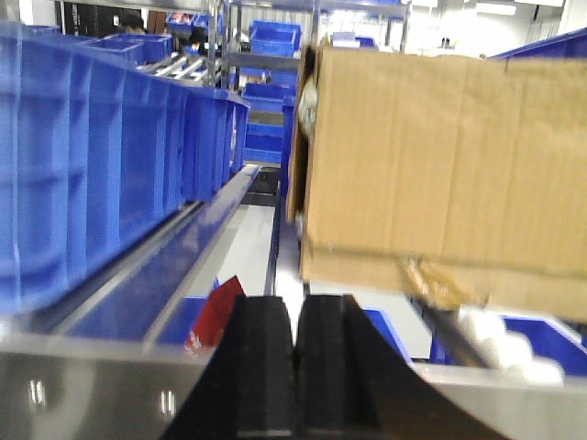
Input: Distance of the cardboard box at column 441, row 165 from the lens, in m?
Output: 0.340 m
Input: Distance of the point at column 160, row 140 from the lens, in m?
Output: 0.503 m
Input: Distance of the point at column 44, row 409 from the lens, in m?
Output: 0.195 m
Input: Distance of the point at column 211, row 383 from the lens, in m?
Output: 0.082 m
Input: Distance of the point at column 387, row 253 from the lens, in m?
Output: 0.358 m
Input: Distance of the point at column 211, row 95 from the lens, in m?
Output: 0.657 m
